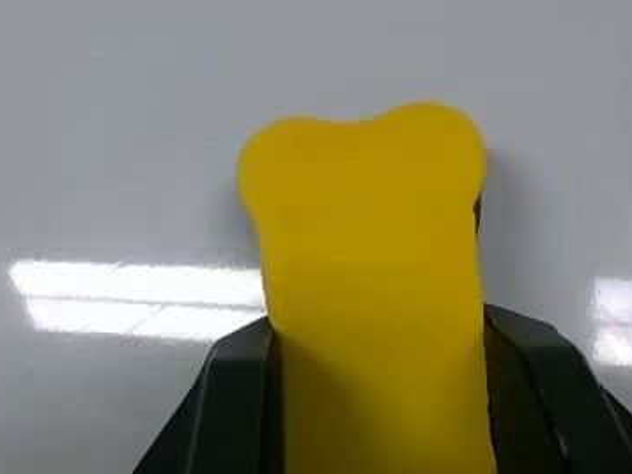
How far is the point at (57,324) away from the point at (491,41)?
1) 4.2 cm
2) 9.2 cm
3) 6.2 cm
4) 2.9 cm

2

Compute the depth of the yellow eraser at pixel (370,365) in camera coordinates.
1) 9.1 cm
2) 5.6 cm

1

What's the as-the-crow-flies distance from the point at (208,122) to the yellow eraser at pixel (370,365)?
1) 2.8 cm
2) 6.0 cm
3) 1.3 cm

2

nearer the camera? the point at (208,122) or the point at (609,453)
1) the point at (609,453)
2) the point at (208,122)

1

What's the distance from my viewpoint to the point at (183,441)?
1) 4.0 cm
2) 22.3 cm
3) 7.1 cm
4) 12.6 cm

3

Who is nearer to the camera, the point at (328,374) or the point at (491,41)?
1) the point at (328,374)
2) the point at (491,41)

1

